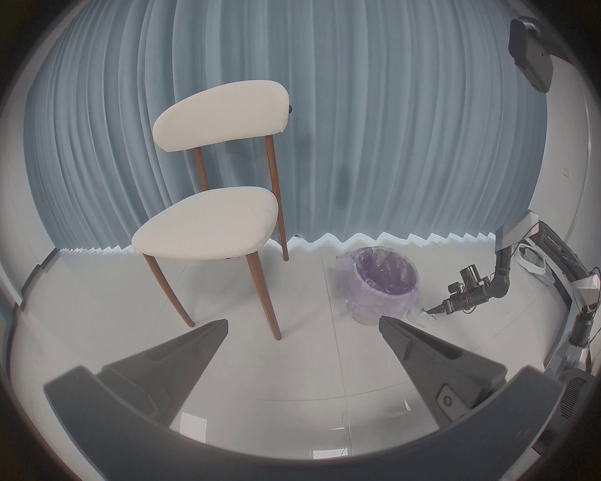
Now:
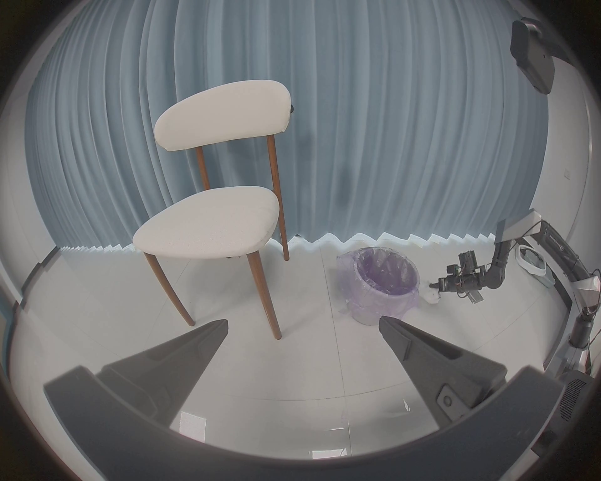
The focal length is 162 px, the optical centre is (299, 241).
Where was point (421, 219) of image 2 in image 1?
[420, 218]
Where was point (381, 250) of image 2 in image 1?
[381, 249]
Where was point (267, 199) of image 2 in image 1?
[266, 199]
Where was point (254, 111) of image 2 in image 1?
[253, 111]
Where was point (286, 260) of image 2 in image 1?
[286, 261]
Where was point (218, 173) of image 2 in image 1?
[216, 174]
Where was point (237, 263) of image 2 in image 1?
[236, 263]
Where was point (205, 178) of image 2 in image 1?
[204, 178]
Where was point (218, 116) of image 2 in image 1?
[217, 117]
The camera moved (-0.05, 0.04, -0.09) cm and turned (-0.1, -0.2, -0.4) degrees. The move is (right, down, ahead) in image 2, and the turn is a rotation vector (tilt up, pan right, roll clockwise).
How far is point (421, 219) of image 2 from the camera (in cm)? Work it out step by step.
Same point in image 1: (420, 218)
Lens distortion: too large to triangulate
Depth by eye ≈ 88.4 cm
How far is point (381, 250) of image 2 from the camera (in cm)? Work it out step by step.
Same point in image 1: (381, 249)
Lens distortion: small
Corrected for the turn = (381, 249) rotated by (0.1, 0.2, 0.4) degrees = (382, 249)
Disparity in x = 382 − 381 = 1 px, too small to triangulate
Depth by eye ≈ 57.9 cm
